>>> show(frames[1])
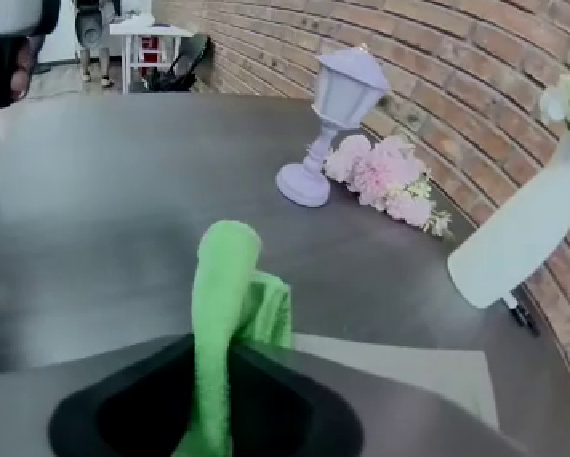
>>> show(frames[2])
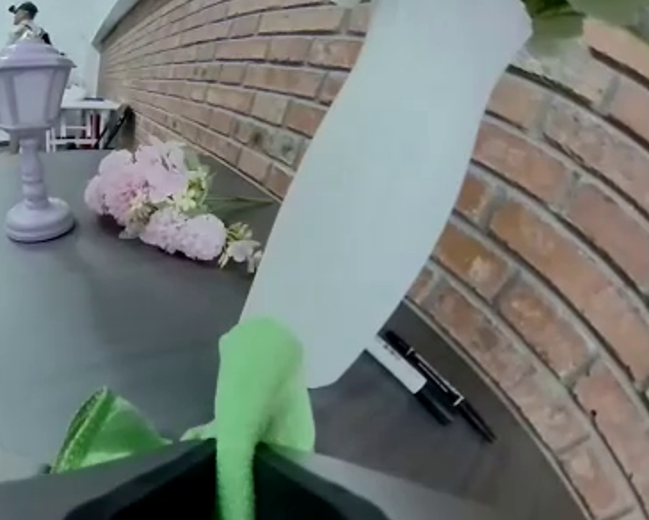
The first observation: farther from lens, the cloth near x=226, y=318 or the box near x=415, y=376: The box
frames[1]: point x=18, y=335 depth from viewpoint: 9.9 cm
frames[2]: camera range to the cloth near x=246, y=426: 8.8 cm
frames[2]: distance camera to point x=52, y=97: 13.6 cm
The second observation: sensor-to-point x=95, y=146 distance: 128.9 cm
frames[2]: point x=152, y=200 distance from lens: 21.4 cm
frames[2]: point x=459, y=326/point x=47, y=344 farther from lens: Point x=459, y=326
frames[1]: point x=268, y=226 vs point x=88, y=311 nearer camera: Point x=88, y=311
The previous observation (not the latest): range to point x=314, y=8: 65.1 cm
